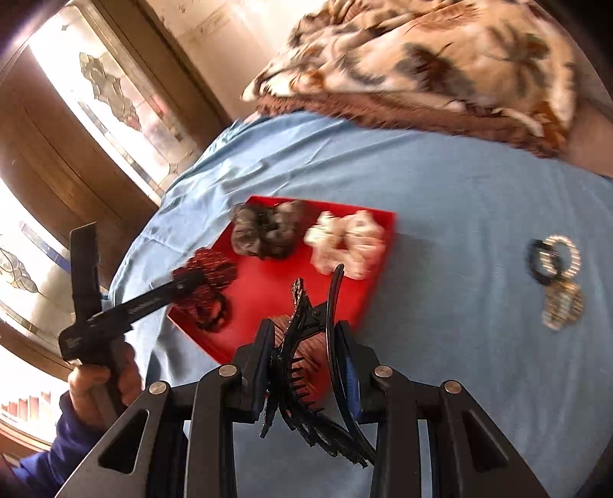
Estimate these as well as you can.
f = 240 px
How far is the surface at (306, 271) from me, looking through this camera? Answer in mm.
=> Estimated at 288 millimetres.
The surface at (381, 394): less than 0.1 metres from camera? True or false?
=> True
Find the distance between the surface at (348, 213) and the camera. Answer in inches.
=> Looks like 11.1 inches.
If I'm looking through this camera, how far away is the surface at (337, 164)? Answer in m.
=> Around 0.392 metres.
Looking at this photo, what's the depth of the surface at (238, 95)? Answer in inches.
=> The depth is 36.7 inches.
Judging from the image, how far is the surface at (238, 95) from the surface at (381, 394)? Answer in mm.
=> The distance is about 1294 millimetres.
